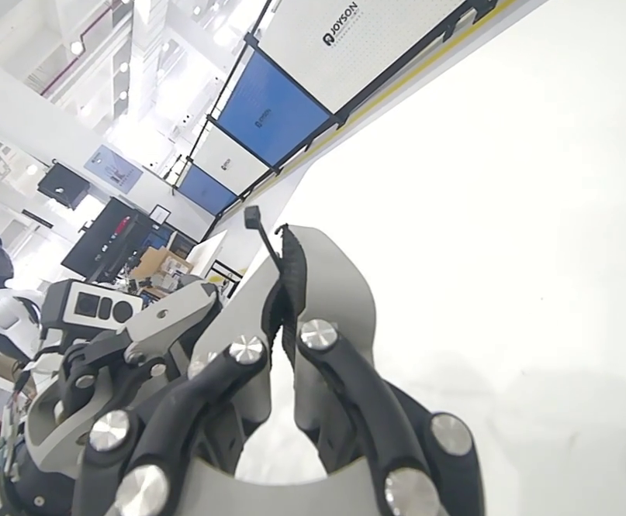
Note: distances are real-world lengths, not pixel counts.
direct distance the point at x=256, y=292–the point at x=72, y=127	5241 millimeters
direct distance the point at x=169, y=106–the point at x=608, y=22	6251 millimeters
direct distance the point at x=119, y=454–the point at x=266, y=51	3179 millimeters
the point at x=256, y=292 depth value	106 millimeters
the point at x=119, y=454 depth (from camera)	67 millimeters
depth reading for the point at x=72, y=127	4099 millimeters
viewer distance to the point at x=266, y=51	2738 millimeters
